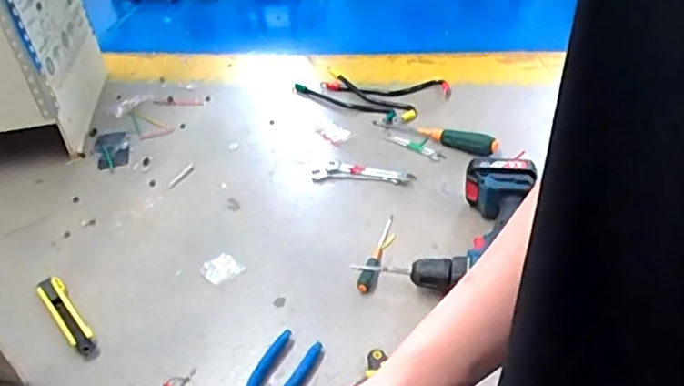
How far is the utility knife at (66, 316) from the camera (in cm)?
73.6
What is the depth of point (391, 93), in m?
1.121
